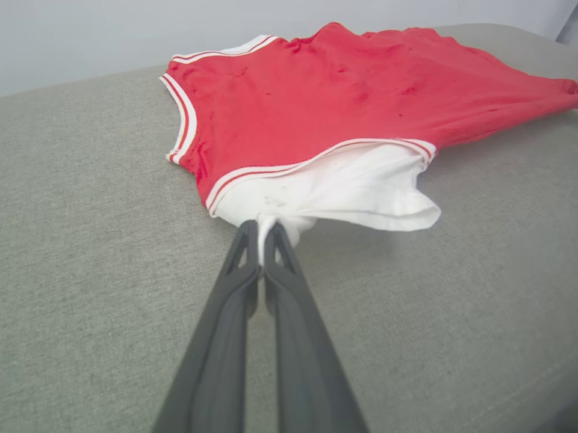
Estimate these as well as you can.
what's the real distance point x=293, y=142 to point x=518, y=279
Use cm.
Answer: 19.8 centimetres
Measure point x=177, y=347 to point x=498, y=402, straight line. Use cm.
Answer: 19.0 centimetres
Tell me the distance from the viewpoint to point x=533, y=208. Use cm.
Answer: 24.9 centimetres
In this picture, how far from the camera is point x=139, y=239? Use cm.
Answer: 20.3 centimetres
